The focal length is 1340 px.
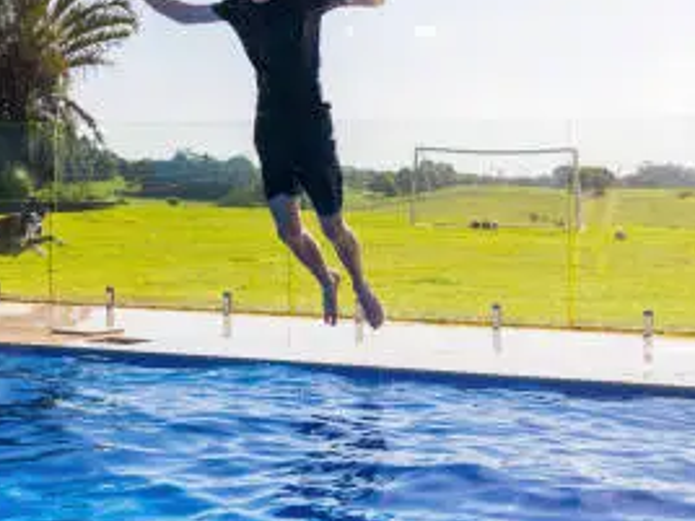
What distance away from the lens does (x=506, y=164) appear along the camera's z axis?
13162 millimetres

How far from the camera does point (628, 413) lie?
8.94 meters

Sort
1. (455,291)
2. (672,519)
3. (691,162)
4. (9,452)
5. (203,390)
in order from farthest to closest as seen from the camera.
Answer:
(455,291) > (691,162) > (203,390) > (9,452) > (672,519)

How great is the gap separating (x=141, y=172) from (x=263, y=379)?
486 cm

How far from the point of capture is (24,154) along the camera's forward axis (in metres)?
15.1

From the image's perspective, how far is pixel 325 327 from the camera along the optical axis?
12.5 metres

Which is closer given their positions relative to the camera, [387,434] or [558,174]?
[387,434]

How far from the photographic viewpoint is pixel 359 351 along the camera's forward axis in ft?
35.5

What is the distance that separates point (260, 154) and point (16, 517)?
2250mm

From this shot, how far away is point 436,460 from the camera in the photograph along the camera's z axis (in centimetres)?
781

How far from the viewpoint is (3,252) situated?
15.3m

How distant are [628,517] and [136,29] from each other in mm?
28409

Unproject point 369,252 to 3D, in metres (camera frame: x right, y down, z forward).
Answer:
(0.24, -0.09, 14.89)

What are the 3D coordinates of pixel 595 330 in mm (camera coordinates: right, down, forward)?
(2276, 641, 12480)

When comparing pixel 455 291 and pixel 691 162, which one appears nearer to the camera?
pixel 691 162

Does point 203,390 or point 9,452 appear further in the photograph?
point 203,390

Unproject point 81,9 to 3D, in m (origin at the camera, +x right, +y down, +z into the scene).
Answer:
(-6.62, -6.27, 33.00)

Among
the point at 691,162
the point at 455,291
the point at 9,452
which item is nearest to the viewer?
the point at 9,452

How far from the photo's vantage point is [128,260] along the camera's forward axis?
49.5 feet

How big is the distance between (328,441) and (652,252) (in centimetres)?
732

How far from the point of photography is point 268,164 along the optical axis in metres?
5.93

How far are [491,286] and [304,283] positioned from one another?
2.38 metres

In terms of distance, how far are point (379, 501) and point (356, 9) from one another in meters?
2.59
